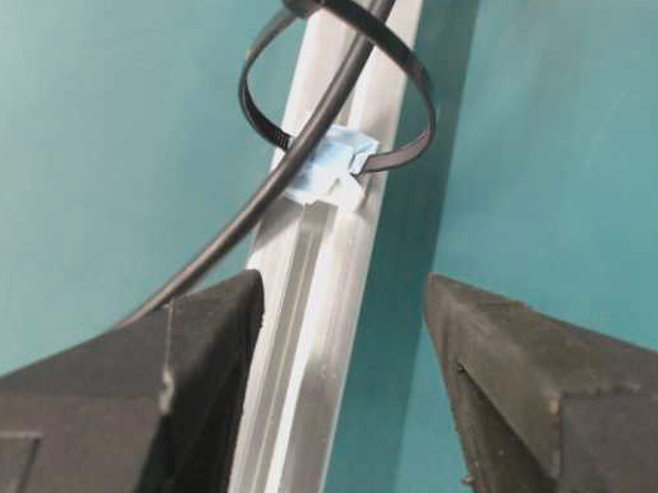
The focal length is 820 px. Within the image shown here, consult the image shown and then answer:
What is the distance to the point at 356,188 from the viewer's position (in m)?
0.20

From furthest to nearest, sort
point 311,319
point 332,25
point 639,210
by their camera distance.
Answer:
point 639,210, point 332,25, point 311,319

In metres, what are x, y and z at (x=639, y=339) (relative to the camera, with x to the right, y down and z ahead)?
(0.089, 0.027, 0.237)

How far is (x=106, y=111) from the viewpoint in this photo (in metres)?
0.24

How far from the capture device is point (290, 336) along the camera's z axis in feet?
0.67

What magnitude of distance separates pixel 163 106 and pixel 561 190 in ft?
0.40

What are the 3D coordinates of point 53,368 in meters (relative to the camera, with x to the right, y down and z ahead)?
(-0.030, 0.013, 0.088)

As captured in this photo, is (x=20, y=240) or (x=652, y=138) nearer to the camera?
(x=20, y=240)

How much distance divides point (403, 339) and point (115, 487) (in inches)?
6.47

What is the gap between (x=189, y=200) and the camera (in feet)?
0.76

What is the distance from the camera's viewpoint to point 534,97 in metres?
0.26

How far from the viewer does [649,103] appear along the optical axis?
0.27 m

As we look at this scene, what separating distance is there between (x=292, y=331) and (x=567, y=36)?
0.466 feet

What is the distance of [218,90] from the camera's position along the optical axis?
0.25m

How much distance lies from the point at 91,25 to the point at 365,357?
0.13m

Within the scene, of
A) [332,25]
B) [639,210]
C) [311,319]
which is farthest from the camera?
[639,210]

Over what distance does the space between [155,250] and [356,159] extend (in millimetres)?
63

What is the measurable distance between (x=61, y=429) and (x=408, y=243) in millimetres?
170

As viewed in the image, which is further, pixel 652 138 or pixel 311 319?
pixel 652 138

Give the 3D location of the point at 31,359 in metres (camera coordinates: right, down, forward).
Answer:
(-0.077, 0.029, 0.211)

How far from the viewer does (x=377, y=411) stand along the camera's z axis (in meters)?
0.22

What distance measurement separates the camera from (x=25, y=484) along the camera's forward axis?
0.221 ft

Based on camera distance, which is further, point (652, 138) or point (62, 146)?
point (652, 138)
